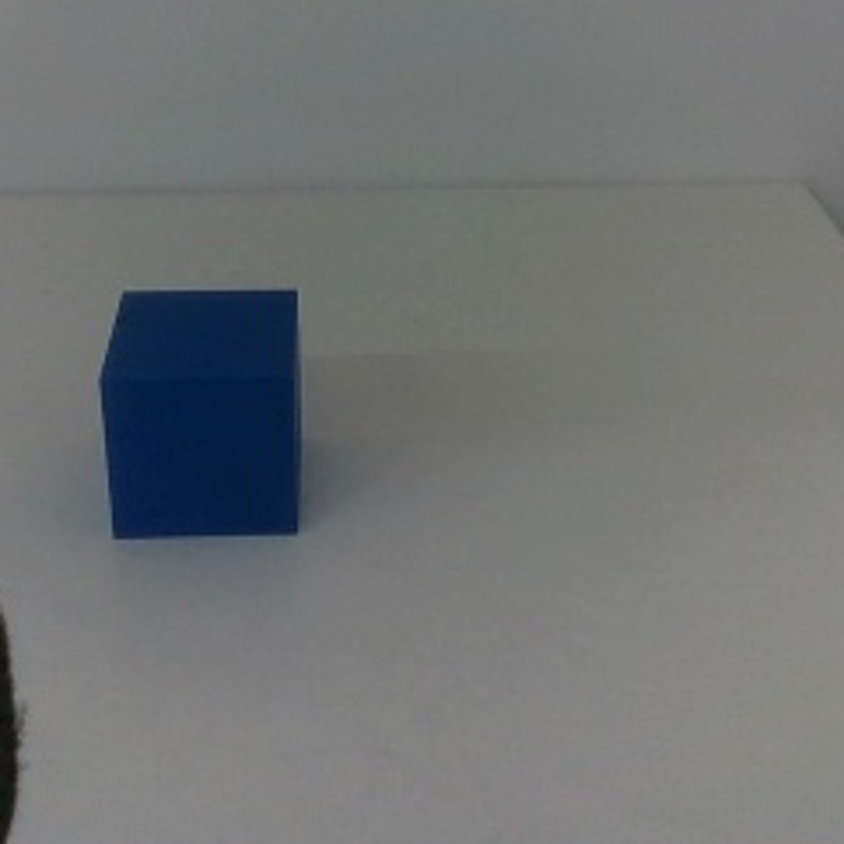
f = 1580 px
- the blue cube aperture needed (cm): 5
